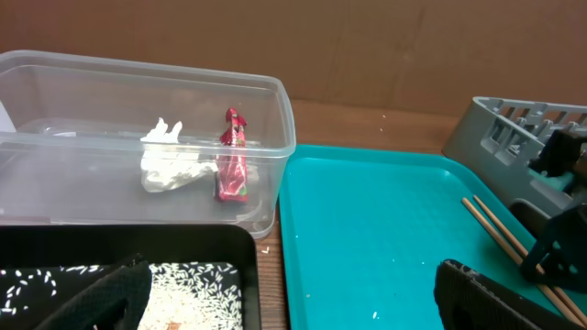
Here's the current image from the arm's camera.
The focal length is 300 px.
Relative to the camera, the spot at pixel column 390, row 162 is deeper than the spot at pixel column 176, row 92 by 7.6 centimeters.
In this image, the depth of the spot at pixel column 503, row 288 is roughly 7.2 centimeters.
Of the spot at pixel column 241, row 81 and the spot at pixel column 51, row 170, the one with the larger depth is the spot at pixel column 241, row 81.
